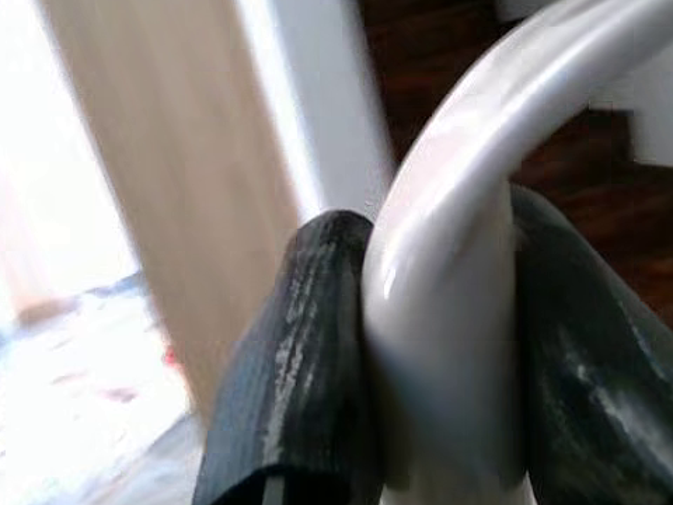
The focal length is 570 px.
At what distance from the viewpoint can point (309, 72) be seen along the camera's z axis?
0.927 metres

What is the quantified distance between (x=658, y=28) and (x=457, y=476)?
81 mm

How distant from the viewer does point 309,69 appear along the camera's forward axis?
92.7cm

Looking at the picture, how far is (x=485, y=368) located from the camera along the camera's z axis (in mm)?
64

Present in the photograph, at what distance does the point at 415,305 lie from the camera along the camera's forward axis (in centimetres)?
6.2

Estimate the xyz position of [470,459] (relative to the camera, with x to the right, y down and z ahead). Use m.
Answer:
(0.016, 0.025, 0.069)

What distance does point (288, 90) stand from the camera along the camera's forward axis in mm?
935

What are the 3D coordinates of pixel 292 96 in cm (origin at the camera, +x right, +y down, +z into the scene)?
(-7.3, -25.6, 92.5)

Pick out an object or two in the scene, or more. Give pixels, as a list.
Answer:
- cream grip (456, 312)

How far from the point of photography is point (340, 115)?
3.030 feet

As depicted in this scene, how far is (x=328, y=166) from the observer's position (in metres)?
0.944

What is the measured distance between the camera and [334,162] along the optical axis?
0.944 metres
